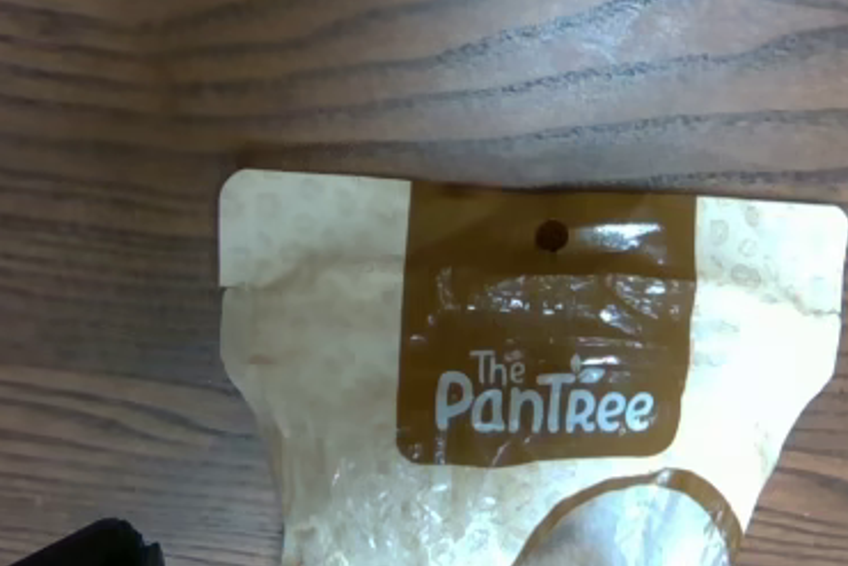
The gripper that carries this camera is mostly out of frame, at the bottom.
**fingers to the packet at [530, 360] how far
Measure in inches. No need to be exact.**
3in.

